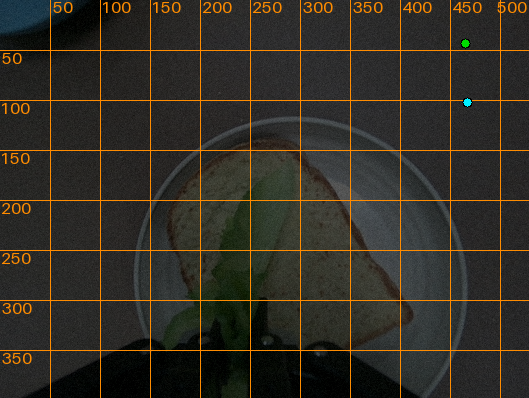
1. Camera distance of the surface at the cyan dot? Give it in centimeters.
20.1
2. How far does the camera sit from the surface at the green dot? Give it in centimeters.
20.0
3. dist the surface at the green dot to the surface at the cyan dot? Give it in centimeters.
3.8
